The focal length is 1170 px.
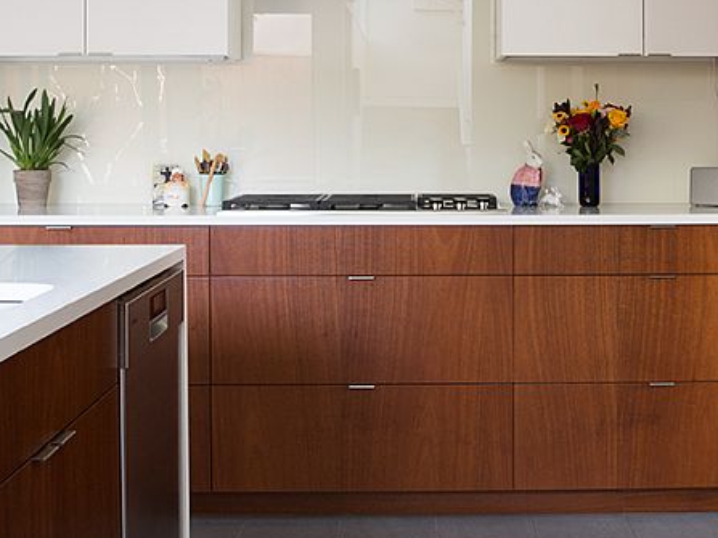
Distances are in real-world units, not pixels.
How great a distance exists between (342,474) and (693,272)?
4.30 feet

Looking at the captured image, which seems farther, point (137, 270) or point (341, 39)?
point (341, 39)

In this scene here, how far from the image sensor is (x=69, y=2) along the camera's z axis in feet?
13.3

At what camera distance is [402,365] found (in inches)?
151

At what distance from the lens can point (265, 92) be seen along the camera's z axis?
445cm

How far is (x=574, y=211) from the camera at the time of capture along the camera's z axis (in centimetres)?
403

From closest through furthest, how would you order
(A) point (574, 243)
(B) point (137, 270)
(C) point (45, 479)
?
(C) point (45, 479)
(B) point (137, 270)
(A) point (574, 243)

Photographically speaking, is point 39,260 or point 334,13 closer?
point 39,260

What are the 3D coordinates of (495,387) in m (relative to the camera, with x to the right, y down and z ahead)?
(0.45, 0.38, 3.84)

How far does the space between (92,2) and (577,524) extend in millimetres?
2381

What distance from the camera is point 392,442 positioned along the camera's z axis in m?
3.89

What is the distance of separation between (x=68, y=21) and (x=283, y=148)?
904mm

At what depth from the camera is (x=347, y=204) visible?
4116 millimetres

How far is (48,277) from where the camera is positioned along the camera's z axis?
7.47 feet

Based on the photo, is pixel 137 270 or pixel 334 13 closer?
pixel 137 270

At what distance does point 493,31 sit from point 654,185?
0.85 metres

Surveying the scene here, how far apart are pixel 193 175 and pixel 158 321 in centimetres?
200

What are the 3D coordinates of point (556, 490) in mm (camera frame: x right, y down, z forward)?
(652, 720, 3897)

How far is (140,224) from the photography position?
3879 mm

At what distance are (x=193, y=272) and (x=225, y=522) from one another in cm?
82

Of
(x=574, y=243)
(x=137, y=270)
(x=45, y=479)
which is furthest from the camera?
(x=574, y=243)

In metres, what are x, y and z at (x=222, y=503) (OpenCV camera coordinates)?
(-0.44, 0.76, 4.04)

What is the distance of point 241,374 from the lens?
3891 millimetres
